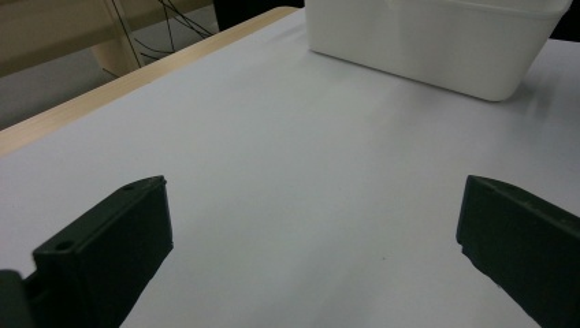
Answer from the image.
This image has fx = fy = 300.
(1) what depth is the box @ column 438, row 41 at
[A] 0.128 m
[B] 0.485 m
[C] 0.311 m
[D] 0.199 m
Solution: C
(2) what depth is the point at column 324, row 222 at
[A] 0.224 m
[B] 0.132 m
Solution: A
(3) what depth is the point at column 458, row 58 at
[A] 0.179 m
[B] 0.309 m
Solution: B
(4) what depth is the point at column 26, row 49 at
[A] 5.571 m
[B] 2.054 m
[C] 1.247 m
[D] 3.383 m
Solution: C
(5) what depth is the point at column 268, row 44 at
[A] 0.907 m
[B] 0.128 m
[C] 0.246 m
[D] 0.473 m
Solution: D
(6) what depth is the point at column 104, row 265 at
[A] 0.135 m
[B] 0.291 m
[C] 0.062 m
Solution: C
